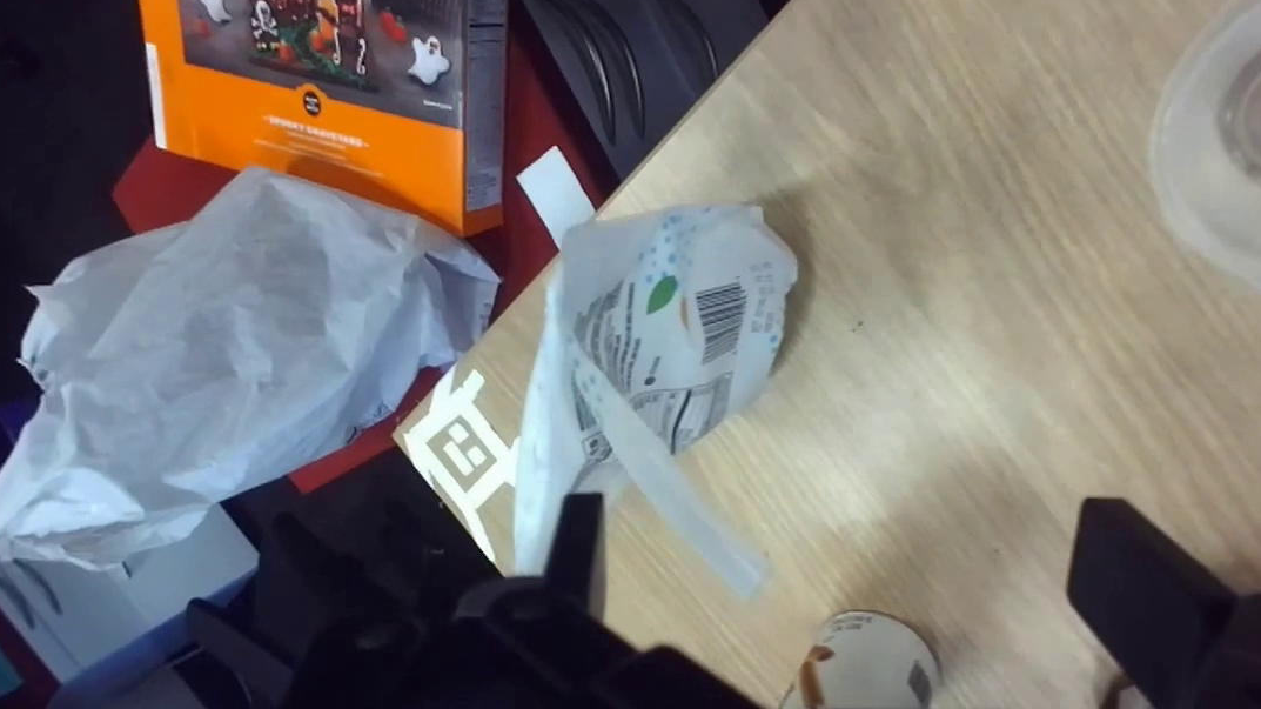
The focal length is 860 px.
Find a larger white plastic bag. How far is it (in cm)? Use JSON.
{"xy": [237, 369], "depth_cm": 61.7}
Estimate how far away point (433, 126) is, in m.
0.627
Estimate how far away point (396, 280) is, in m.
0.625
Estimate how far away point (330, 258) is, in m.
0.637
